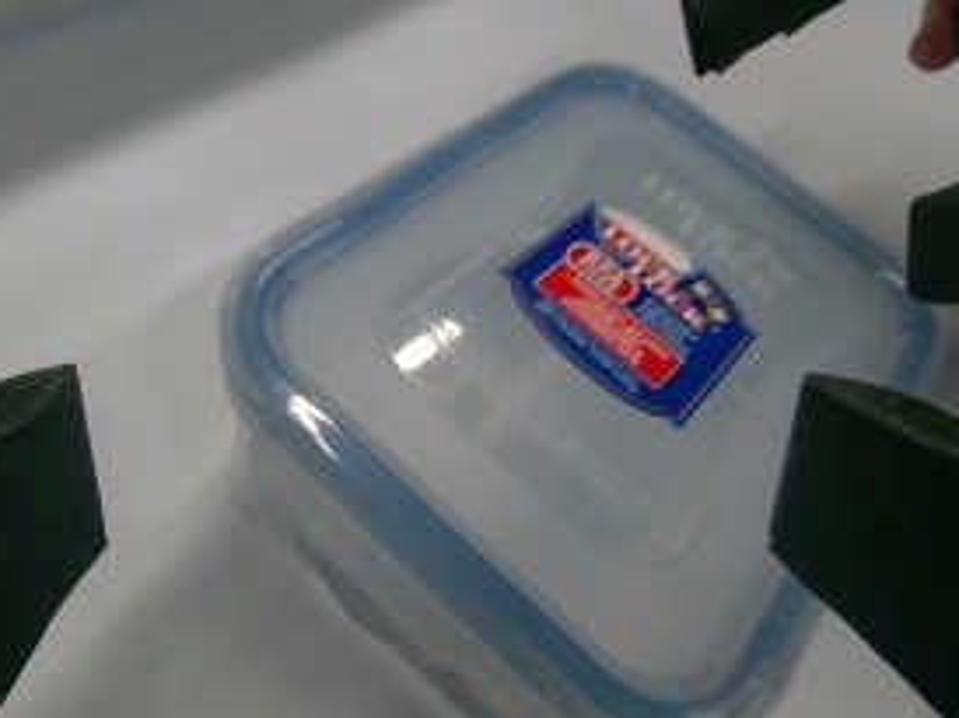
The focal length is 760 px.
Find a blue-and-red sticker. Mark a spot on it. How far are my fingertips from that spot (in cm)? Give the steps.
Where the fingertips would meet: pixel (454, 464), depth ~ 11.2 cm
Blue-and-red sticker: pixel (624, 306), depth ~ 12.0 cm
Forward = object depth - fingertip depth = 12.0 - 11.2 = 0.8 cm
Right of the fingertips ~ 2.8 cm
Down from the fingertips ~ -2.5 cm
Total distance = sqrt(forward**2 + right**2 + down**2) = sqrt(0.8**2 + 2.8**2 + (-2.5)**2) = 3.8 cm
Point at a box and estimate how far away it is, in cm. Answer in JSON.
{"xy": [526, 341], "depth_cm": 11.2}
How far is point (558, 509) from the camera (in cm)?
10.0
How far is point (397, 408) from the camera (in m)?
0.101
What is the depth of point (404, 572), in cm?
9.2
